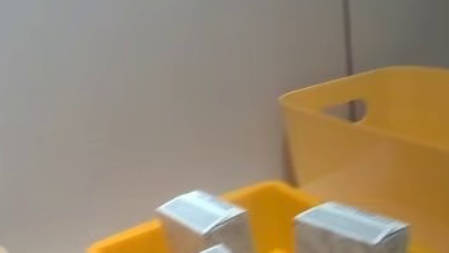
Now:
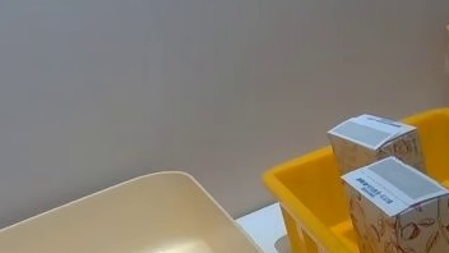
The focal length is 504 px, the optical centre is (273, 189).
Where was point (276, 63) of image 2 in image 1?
[105, 125]
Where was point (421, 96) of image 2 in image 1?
[253, 163]
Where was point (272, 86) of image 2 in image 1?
[100, 149]
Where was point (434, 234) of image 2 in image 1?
out of view
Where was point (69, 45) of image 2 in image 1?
out of view
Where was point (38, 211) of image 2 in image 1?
out of view
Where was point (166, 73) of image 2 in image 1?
out of view
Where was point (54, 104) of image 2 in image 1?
out of view
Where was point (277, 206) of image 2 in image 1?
out of view
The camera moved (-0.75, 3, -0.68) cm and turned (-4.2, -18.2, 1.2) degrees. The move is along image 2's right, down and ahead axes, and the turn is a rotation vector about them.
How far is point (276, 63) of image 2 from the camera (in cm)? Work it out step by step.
Same point in image 1: (105, 125)
Lens distortion: small
Corrected for the turn = (105, 125) rotated by (4.2, 18.2, -1.2) degrees = (268, 93)
Parallax in y = 93 - 63 = 30 px
Pixels from centre = 93 - 189 = -96 px
Depth = (focal length * move down - pixels from centre * move ahead) / parallax = (504 * 3 - (-96) * (-0.68)) / 30 = (1512 - 65.28) / 30 = 1446.72 / 30 = 48.2 cm
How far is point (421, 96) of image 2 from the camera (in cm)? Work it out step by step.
Same point in image 1: (253, 163)
Lens distortion: small
Corrected for the turn = (253, 163) rotated by (4.2, 18.2, -1.2) degrees = (416, 122)
Parallax in y = 122 - 96 = 26 px
Pixels from centre = 122 - 189 = -67 px
Depth = (focal length * move down - pixels from centre * move ahead) / parallax = (504 * 3 - (-67) * (-0.68)) / 26 = (1512 - 45.56) / 26 = 1466.44 / 26 = 56.4 cm
